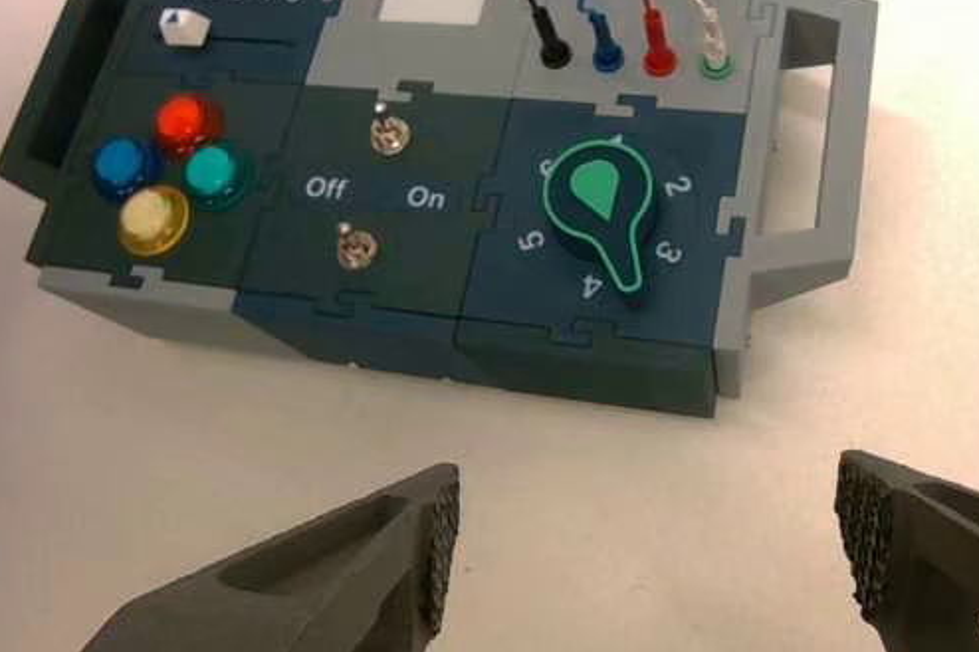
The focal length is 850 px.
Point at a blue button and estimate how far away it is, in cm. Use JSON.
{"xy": [127, 161], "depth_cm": 36.5}
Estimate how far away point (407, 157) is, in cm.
35.1
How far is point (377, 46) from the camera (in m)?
0.372
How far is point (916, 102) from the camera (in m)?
0.396
